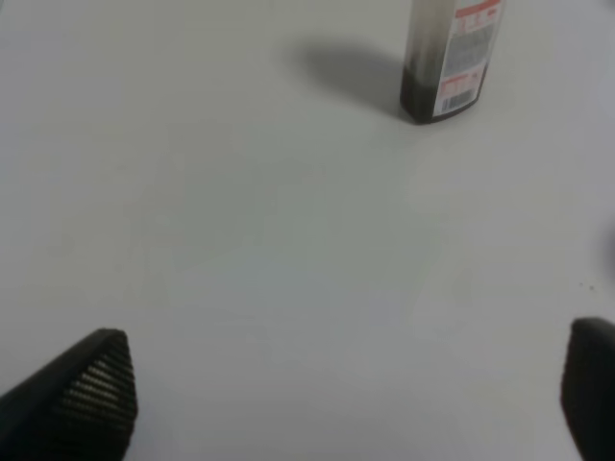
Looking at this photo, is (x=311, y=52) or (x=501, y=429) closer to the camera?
(x=501, y=429)

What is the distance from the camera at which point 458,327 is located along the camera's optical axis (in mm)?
341

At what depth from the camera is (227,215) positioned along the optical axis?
39.3 centimetres

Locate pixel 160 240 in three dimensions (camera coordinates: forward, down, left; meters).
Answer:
(0.379, 0.004, 0.099)

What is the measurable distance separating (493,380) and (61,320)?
0.807 feet

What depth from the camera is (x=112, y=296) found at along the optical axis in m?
0.35

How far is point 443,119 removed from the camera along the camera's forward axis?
456 millimetres

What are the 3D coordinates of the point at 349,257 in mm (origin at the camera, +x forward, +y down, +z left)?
(374, 15, -23)

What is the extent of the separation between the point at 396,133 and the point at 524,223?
119 millimetres

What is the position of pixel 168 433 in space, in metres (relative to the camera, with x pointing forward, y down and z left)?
(0.297, 0.101, 0.073)

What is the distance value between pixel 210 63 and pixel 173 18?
0.267ft

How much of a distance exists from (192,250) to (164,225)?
30 mm

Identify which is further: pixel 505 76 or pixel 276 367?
pixel 505 76

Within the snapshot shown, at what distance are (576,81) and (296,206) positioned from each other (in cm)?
26.6

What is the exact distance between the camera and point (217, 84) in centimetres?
48.4

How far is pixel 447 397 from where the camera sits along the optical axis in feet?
1.03

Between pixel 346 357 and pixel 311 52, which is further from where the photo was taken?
pixel 311 52

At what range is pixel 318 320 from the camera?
0.34 meters

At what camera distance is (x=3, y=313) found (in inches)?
13.50

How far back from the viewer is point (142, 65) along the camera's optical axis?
1.631 ft

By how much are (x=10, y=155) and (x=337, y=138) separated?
23.9 cm
